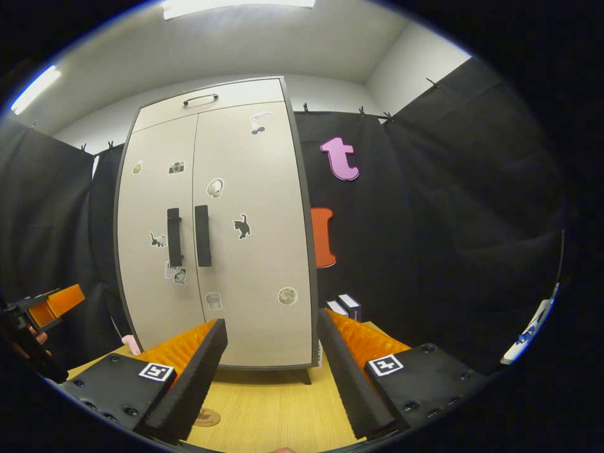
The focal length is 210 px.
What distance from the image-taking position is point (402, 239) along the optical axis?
3.273ft

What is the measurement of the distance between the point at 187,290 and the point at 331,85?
207.7 cm

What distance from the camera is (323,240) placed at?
3.078 ft

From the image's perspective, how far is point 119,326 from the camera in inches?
31.01

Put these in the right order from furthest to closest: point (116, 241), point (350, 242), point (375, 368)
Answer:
point (350, 242)
point (116, 241)
point (375, 368)

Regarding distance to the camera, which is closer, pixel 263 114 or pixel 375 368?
pixel 375 368

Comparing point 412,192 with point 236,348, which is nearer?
point 236,348

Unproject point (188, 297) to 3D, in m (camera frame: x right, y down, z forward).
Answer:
(-0.252, 0.185, 0.377)

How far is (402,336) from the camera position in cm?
95.9

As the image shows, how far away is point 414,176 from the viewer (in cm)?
97.4

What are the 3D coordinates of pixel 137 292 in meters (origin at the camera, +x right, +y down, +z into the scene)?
(-0.417, 0.199, 0.365)

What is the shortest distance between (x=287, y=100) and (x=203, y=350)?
0.615 metres

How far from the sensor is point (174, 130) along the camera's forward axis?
1.371 feet

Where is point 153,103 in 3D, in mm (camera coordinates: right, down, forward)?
(-477, -501, 425)

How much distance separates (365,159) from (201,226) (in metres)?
0.933

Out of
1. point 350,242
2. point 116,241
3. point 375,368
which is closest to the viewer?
point 375,368

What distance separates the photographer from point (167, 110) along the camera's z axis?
42.9 cm

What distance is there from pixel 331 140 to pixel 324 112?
25.2 cm

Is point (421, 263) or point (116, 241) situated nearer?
point (116, 241)

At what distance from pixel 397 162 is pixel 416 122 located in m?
0.314

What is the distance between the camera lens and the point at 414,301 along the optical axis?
39.02 inches

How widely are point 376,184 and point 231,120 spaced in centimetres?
80.5

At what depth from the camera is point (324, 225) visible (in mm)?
941
